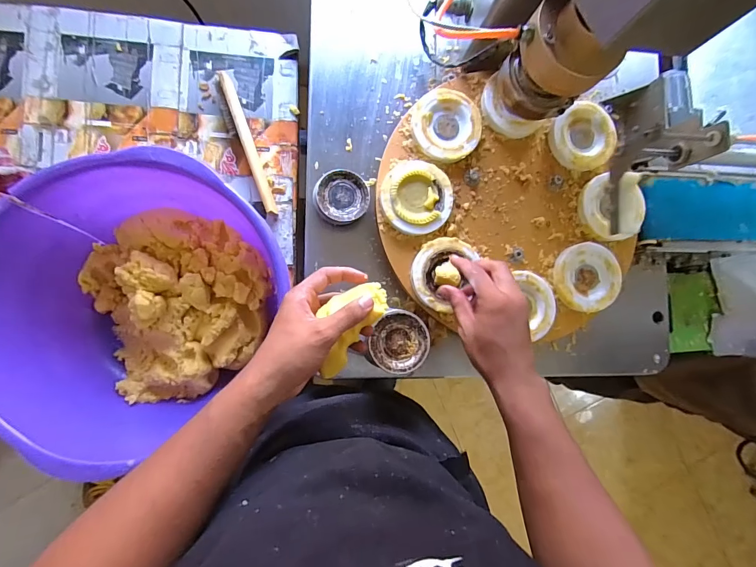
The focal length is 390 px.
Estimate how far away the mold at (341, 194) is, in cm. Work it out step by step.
Edges: (312, 196), (370, 196)
Actual span ≈ 8.3 cm
Span in pixels = 370 − 312 = 58 px
Distance from the camera = focal length × actual span ÷ span in pixels = 390 × 8.3 ÷ 58 = 55.8 cm
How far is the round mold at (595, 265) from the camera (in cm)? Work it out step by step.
Edges: (588, 241), (588, 314)
Actual span ≈ 10.6 cm
Span in pixels = 314 − 241 = 73 px
Distance from the camera = focal length × actual span ÷ span in pixels = 390 × 10.6 ÷ 73 = 56.6 cm
